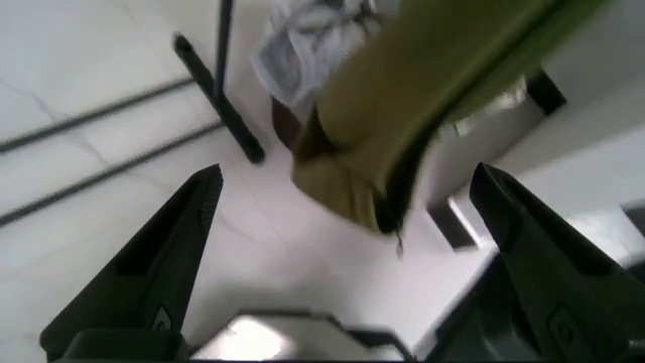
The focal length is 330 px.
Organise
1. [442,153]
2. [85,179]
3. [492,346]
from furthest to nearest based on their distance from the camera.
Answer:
[442,153], [85,179], [492,346]

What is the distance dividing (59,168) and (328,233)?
2.017 ft

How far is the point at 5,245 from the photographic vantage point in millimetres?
612

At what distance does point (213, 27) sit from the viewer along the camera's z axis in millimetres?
931

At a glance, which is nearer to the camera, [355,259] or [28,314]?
[28,314]

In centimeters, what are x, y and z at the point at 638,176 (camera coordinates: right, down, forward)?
(50.7, -0.6, 51.8)

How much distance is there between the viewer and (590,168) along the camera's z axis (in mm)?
575

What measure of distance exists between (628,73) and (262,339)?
136.8 cm

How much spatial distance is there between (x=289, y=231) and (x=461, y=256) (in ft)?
1.684

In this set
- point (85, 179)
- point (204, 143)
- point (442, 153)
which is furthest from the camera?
point (442, 153)

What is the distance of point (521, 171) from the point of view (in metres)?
0.709

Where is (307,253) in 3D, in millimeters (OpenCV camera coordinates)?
(-33, 178, 801)

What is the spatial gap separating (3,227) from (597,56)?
5.582ft

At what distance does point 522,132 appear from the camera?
1243 mm

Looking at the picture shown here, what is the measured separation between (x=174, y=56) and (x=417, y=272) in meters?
0.873

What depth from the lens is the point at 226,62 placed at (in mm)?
700

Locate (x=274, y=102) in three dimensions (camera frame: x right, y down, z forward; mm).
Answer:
(-118, -200, 825)

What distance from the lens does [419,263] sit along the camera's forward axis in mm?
897

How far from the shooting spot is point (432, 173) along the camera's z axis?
1025 mm

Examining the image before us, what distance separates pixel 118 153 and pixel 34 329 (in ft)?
1.208

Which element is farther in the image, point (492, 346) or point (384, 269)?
point (384, 269)

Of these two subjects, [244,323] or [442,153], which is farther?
[442,153]

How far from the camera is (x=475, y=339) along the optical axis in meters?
0.339
